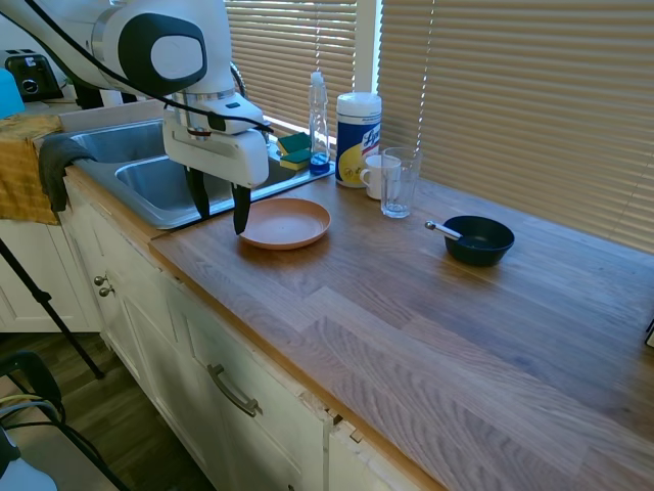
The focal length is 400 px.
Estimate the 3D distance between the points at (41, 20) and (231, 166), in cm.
25.8
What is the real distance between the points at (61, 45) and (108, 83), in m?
0.064
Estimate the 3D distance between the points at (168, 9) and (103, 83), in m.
0.117
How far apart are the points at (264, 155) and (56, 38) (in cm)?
26.9
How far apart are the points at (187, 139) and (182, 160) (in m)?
0.040
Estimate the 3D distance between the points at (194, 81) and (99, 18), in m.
0.112
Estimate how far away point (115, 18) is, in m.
0.428
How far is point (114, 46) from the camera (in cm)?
42.6
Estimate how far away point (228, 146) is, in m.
0.566
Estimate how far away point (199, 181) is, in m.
0.662
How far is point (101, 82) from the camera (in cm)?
47.9
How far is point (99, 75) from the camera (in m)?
0.466
